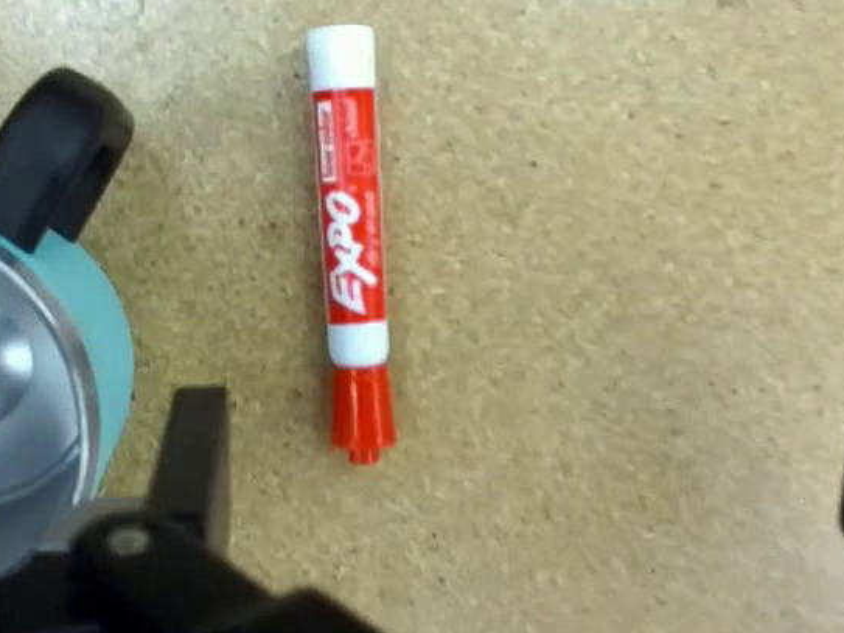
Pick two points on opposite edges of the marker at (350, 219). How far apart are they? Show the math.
Physical size ≈ 12.1 cm
Edges: (339, 24), (366, 464)
Size in the image = √((366 - 339)² + (464 - 24)²) = 441 px
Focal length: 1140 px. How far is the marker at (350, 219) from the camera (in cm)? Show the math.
Distance from the camera = focal length · physical size / size in the image = 1140 · 12.1 / 441 = 31.3 cm
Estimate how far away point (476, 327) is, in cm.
33.3
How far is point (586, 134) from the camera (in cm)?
33.2
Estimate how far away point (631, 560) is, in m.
0.343
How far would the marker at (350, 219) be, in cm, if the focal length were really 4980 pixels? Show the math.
Distance from the camera = focal length · physical size / size in the image = 4980 · 12.1 / 441 = 136.6 cm
